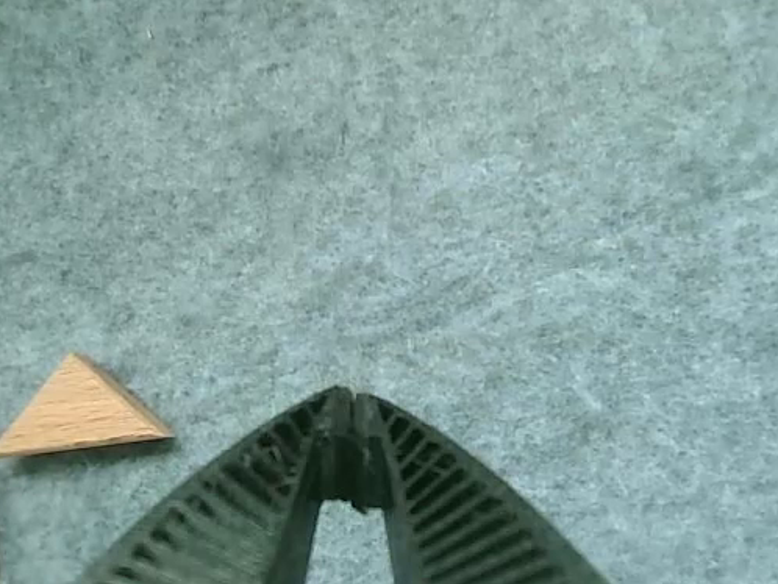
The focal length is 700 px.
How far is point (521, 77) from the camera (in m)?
0.196
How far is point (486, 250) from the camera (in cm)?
18.5
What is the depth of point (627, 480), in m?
0.168
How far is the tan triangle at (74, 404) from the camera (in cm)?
18.3
